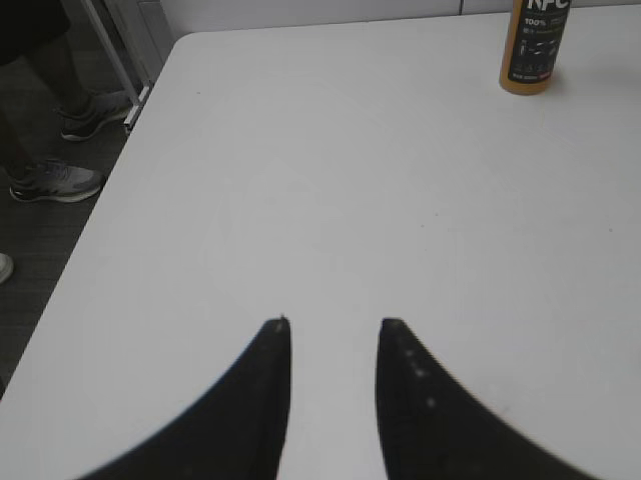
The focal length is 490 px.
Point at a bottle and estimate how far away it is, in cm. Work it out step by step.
Pixel: (537, 22)
Opposite edges: (507, 40), (557, 49)
Size in pixels = √((557 − 507)² + (49 − 40)²) = 51 px
Actual size ≈ 4.8 cm
Distance from the camera = focal length × actual size / size in pixels = 490 × 4.8 / 51 = 46.1 cm
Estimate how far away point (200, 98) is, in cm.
57.2
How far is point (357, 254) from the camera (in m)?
0.401
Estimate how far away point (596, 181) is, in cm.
42.8
